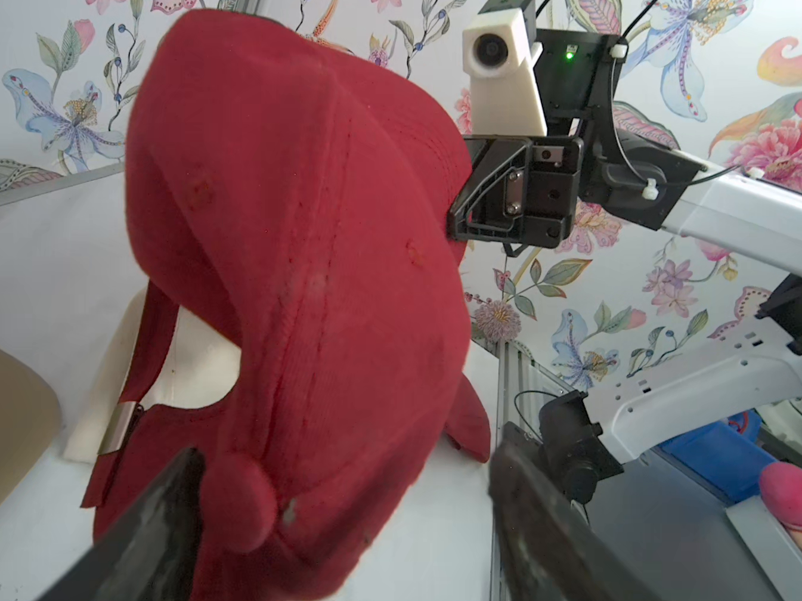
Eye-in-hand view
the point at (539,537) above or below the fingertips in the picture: below
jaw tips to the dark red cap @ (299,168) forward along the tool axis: 1 inch
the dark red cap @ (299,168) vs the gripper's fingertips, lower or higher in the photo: higher
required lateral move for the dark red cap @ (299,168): left
